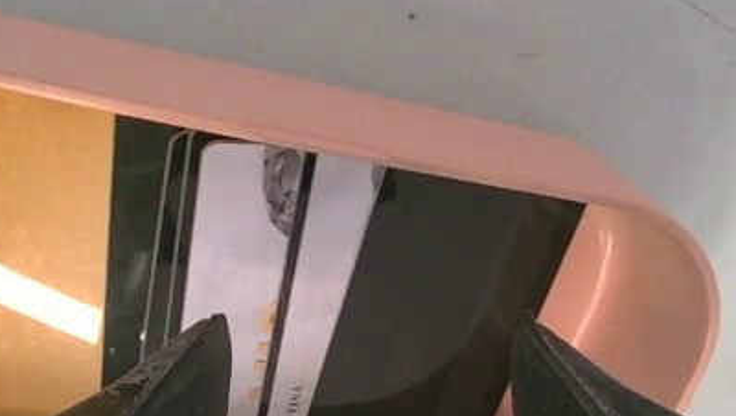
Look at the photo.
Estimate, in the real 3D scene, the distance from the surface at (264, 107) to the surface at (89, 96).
0.031 metres.

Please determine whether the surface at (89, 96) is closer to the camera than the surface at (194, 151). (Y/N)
Y.

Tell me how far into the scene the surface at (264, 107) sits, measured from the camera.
0.140 metres.

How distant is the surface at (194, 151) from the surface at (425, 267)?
0.059 metres.

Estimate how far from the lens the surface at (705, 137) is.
0.194 metres.

